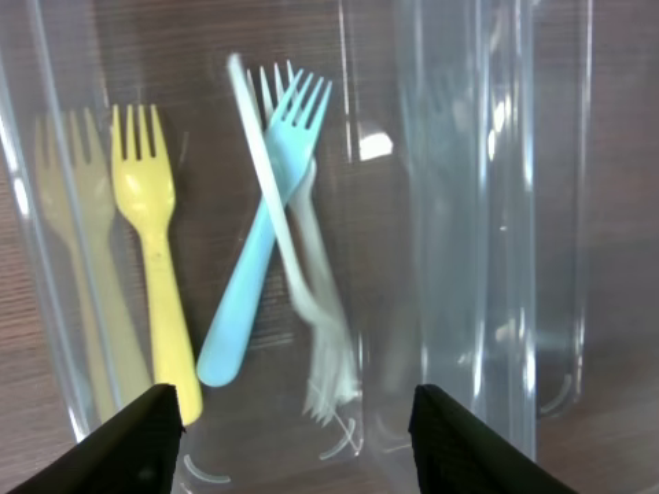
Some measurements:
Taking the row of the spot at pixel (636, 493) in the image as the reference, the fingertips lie above it.
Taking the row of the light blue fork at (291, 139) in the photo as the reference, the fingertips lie below it.
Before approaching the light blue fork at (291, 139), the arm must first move 4 mm left and 24 mm up.
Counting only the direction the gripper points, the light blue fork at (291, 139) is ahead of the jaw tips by 148 mm.
